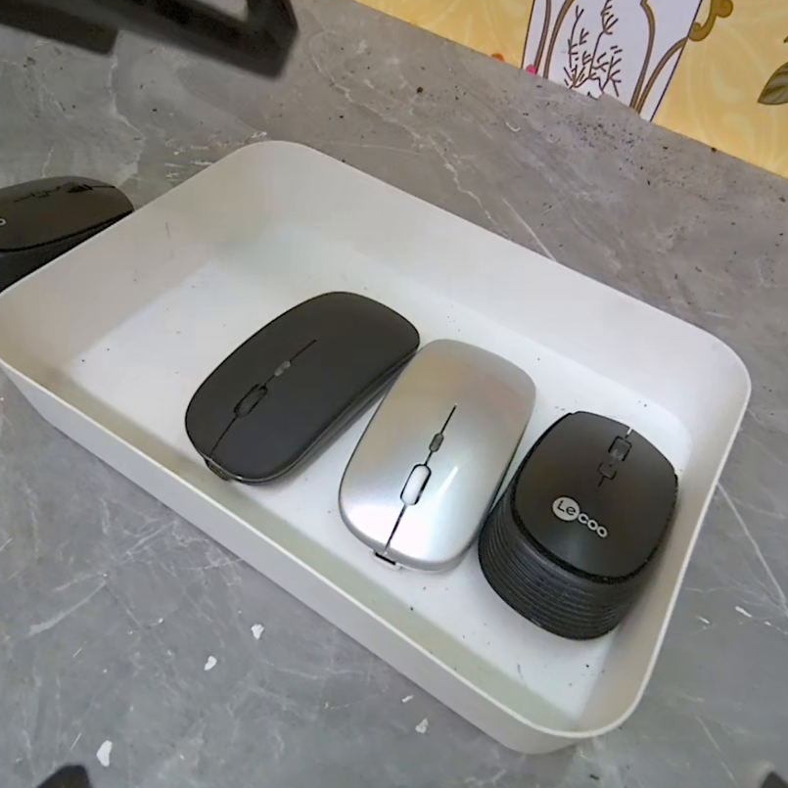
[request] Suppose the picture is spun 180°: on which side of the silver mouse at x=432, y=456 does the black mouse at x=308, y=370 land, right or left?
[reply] right
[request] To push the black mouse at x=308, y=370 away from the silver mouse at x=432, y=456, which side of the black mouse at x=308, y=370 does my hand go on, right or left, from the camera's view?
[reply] right
